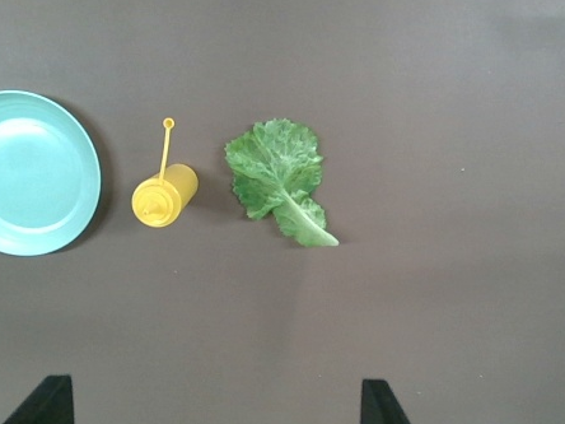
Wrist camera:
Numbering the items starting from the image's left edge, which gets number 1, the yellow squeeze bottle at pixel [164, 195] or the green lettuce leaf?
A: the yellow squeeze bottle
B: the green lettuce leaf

A

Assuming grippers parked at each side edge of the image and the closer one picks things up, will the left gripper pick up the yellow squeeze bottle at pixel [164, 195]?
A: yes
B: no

A

